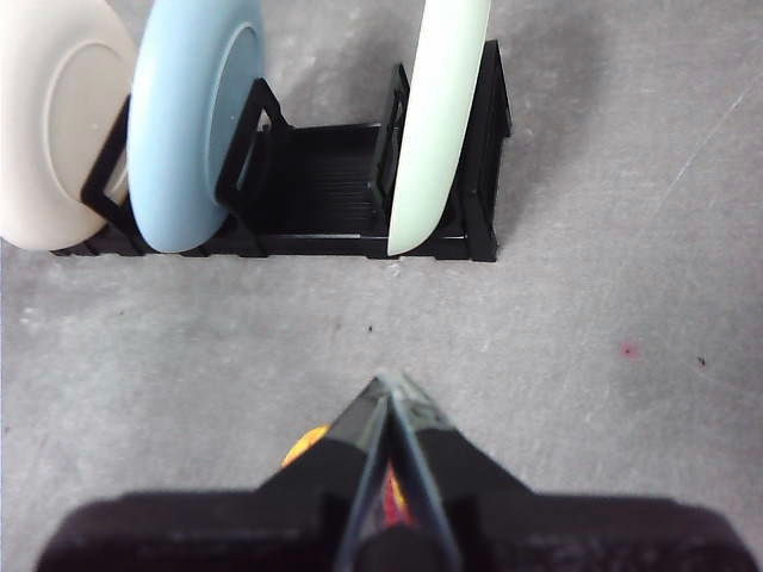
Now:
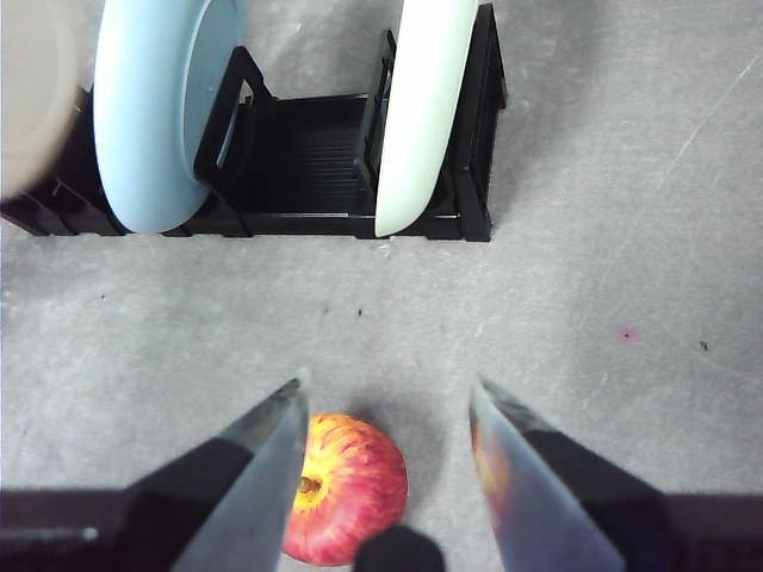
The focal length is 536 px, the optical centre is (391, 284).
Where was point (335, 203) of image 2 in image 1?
[347, 224]
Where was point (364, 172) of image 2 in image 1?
[376, 195]
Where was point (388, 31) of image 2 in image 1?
[399, 65]
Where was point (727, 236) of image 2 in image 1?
[723, 257]
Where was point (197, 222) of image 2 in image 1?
[215, 242]
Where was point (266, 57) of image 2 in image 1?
[282, 89]
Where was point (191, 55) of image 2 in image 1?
[217, 86]
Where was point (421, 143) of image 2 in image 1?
[432, 166]
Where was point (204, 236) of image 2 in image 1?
[221, 256]
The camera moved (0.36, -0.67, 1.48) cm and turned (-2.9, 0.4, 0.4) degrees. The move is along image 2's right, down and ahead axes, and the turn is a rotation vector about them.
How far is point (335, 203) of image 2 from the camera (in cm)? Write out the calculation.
In image 1: (347, 224)
Lens distortion: small
With the camera's turn undone = (347, 224) rotated by (2.9, -0.4, -0.4) degrees = (342, 197)
Parallax in x = 342 − 335 = 7 px, too small to triangulate
Depth by eye ≈ 38.1 cm
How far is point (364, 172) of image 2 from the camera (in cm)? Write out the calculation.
In image 1: (376, 195)
Lens distortion: small
With the camera's turn undone = (376, 195) rotated by (2.9, -0.4, -0.4) degrees = (371, 167)
Parallax in x = 371 − 364 = 7 px, too small to triangulate
Depth by eye ≈ 32.9 cm
